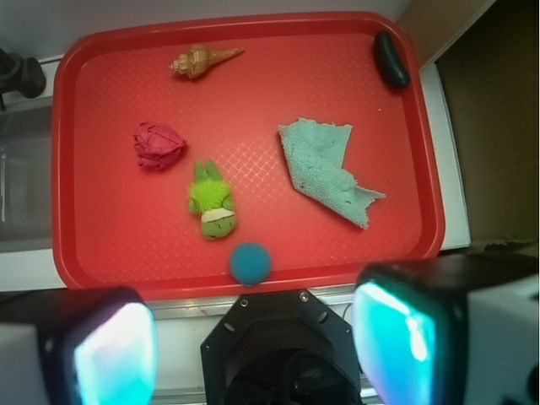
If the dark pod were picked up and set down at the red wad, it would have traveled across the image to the left.
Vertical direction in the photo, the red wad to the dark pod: up.
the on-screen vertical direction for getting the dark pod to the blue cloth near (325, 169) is down
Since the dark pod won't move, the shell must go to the right in the image to meet it.
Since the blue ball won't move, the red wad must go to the right in the image to meet it.
